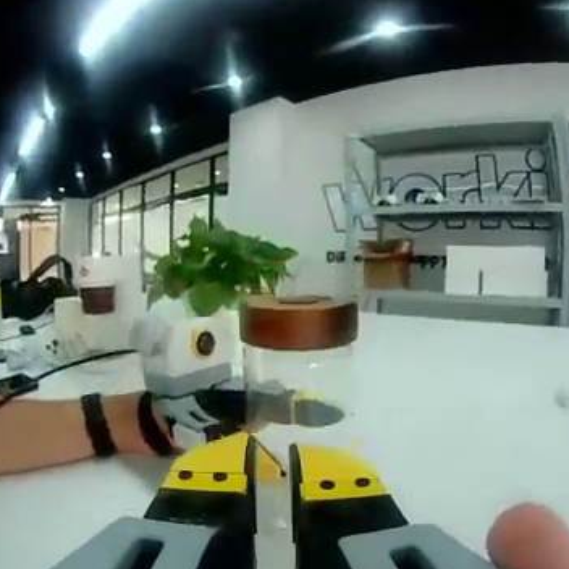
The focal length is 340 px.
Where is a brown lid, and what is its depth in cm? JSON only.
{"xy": [314, 322], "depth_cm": 19.2}
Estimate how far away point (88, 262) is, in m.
0.538
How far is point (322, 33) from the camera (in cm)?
234.9
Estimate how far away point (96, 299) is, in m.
0.560
